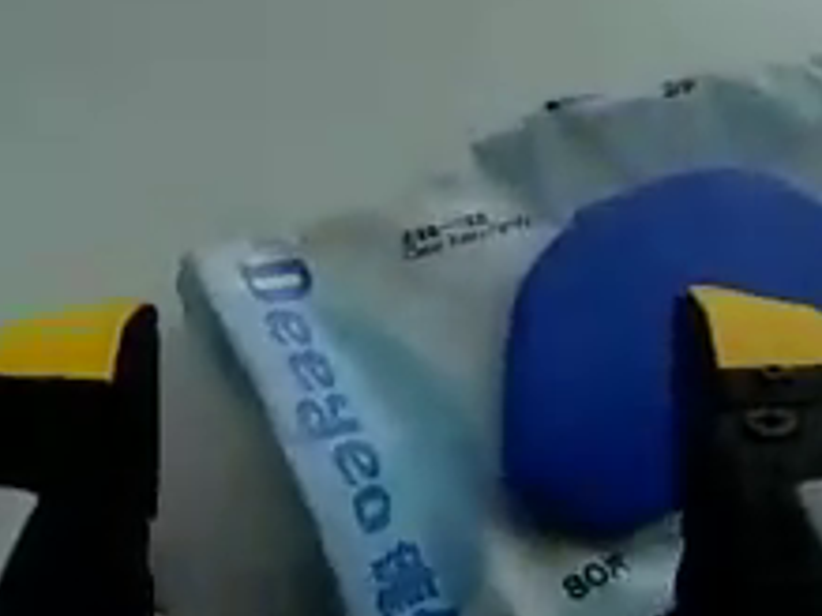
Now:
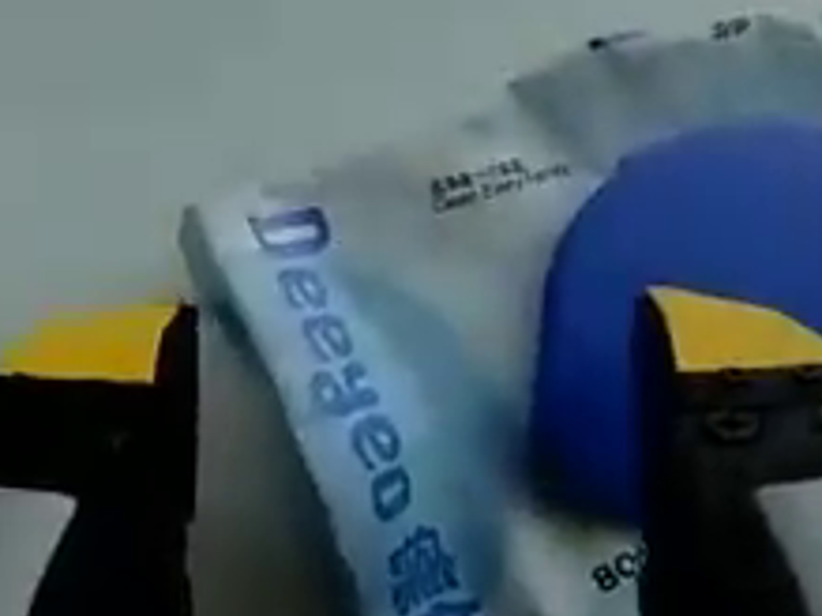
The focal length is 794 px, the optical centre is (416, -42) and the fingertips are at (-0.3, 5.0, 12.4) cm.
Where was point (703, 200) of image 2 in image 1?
[657, 244]
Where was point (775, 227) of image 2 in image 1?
[724, 266]
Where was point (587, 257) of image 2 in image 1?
[548, 298]
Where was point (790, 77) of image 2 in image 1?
[737, 128]
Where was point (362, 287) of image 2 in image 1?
[341, 326]
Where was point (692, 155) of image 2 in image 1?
[645, 205]
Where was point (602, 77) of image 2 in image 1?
[558, 135]
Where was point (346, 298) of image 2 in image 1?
[327, 336]
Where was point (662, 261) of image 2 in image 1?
[623, 298]
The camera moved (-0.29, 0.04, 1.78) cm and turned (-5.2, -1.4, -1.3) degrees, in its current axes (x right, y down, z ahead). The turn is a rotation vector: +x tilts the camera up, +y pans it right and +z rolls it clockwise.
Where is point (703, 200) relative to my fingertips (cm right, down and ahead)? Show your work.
Match in image 1: (657, 244)
Lens distortion: too large to triangulate
Depth by eye ≈ 15.2 cm
Right of the camera ≈ 6.0 cm
Down from the camera ≈ 5.0 cm
From the fingertips = (right, down, depth) − fingertips = (6.0, 5.0, 15.2) − (-0.3, 5.0, 12.4) = (6.3, 0.0, 2.8) cm
Would closing now pinch that exact spot? no
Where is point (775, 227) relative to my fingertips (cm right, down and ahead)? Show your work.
Match in image 1: (724, 266)
Lens distortion: too large to triangulate
Depth by eye ≈ 15.0 cm
Right of the camera ≈ 7.7 cm
Down from the camera ≈ 5.7 cm
From the fingertips = (right, down, depth) − fingertips = (7.7, 5.7, 15.0) − (-0.3, 5.0, 12.4) = (8.0, 0.7, 2.6) cm
Would closing now pinch that exact spot? no
